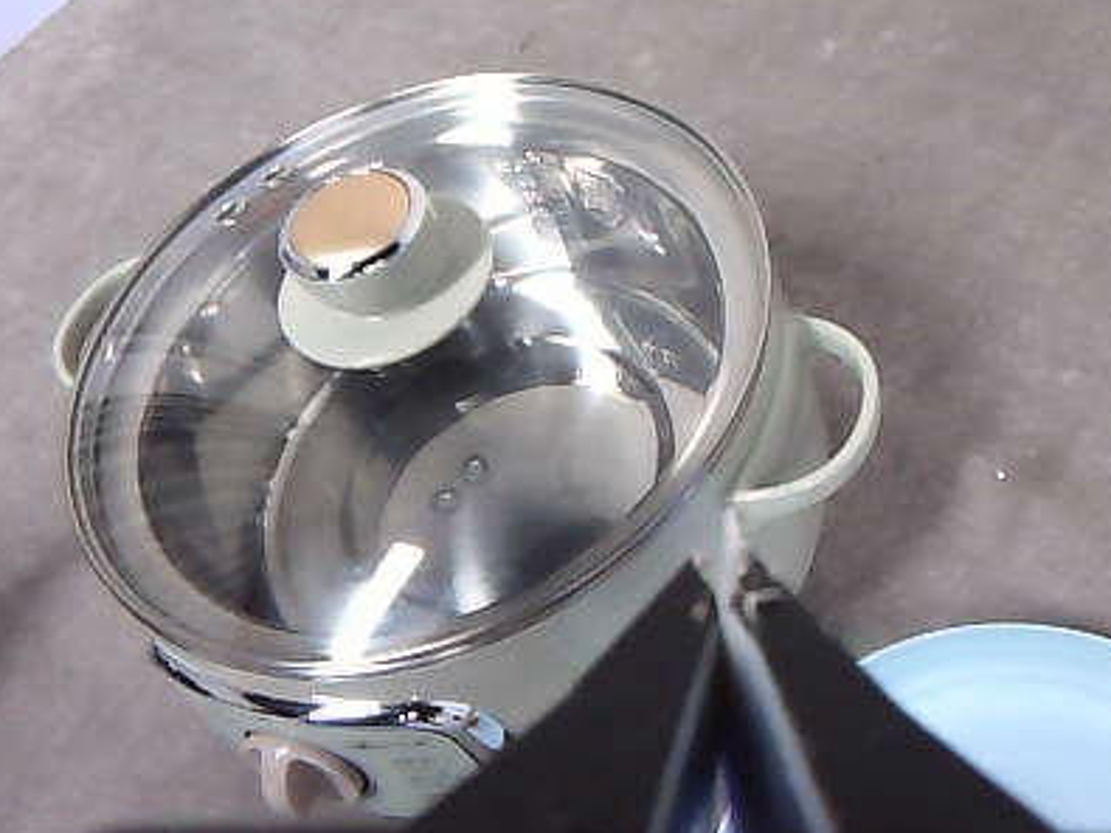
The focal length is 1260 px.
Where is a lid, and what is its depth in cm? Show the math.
Pixel: (406, 282)
Endpoints: (120, 594), (714, 149)
Apparent size = √((714 - 120)² + (594 - 149)²) = 742 px
Real size ≈ 20.8 cm
Distance from the camera = focal length · real size / apparent size = 1260 · 20.8 / 742 = 35.3 cm
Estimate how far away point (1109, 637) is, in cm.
42.2
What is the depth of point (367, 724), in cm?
33.3
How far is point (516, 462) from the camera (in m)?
0.47
